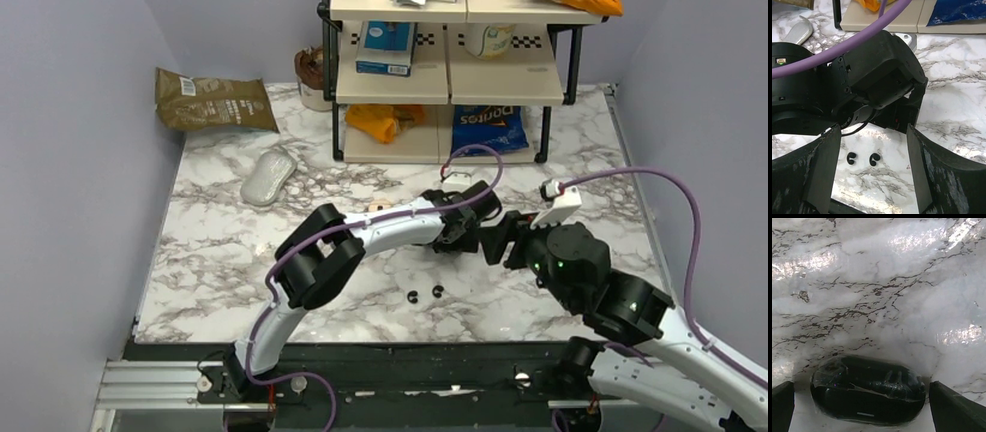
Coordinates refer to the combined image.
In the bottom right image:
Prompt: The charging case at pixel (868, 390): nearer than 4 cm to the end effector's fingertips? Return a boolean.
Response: true

